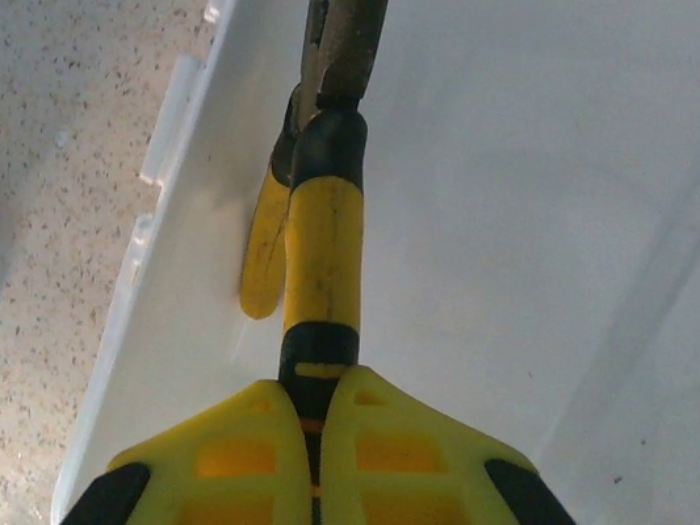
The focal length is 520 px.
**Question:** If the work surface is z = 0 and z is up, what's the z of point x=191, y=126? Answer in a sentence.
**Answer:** Its height is 0.072 m.

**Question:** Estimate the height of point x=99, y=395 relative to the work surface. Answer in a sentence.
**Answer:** Its height is 0.072 m.

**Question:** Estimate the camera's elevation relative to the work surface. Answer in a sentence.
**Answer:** The camera is at 0.176 m.

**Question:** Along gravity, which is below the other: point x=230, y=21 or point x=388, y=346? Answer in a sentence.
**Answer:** Point x=388, y=346 is lower.

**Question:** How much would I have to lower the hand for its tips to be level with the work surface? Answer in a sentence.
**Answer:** The drop is 0.091 m.

